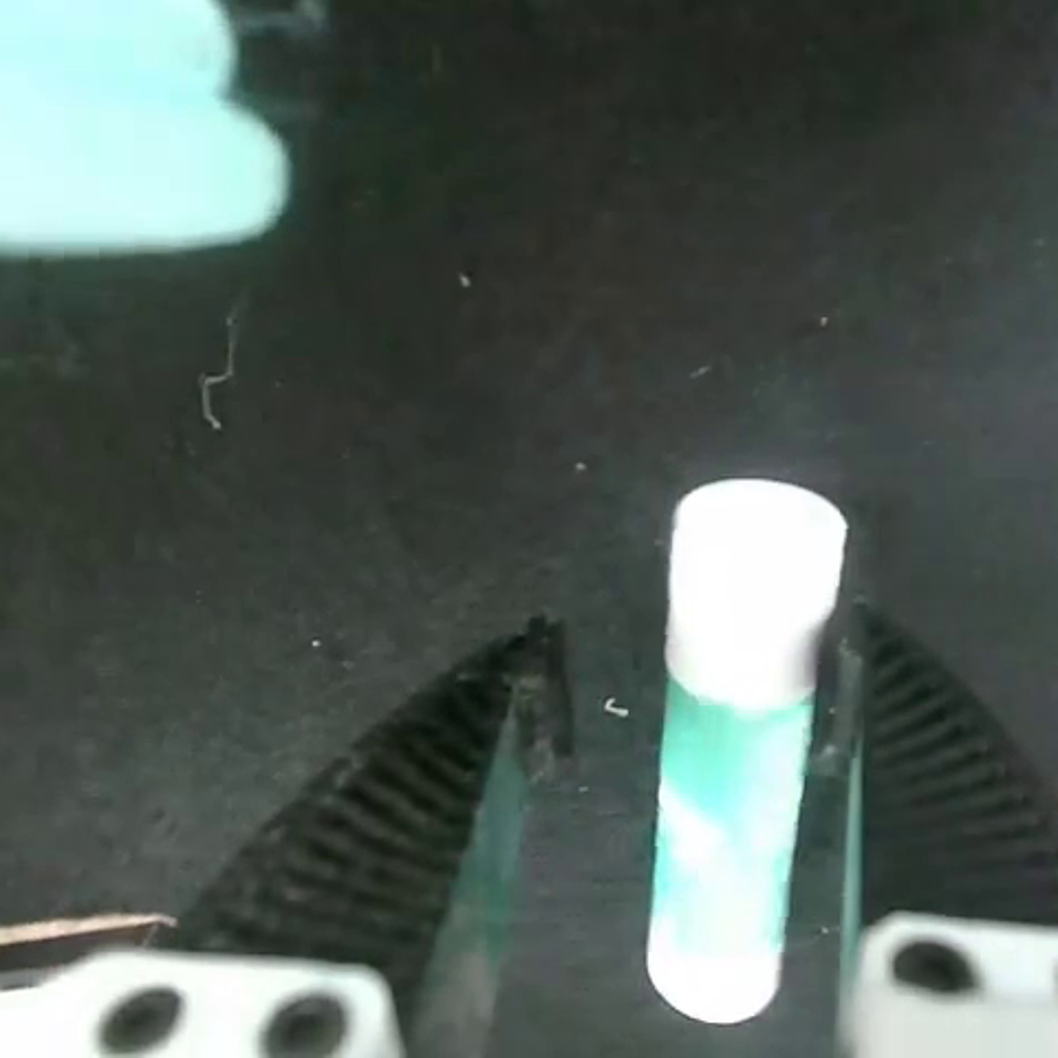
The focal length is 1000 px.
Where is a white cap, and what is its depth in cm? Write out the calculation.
Position in the image: (759, 545)
Edge pixels: (742, 706), (764, 482)
Size in the image = sqrt((764 - 742)^2 + (706 - 482)^2) = 225 px
Physical size: about 2.9 cm
Distance from the camera = focal length * physical size / size in the image = 1000 * 2.9 / 225 = 12.9 cm
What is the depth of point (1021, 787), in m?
0.099
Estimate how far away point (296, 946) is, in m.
0.081
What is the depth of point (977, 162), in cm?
11.1
